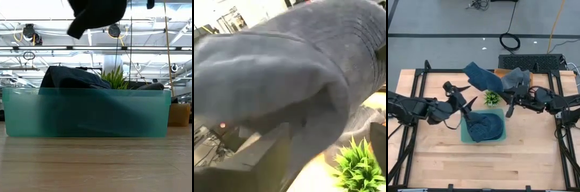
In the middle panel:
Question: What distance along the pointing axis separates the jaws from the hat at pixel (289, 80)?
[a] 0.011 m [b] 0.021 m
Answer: [b] 0.021 m

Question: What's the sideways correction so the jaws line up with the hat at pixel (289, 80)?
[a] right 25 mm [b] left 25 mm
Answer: [b] left 25 mm

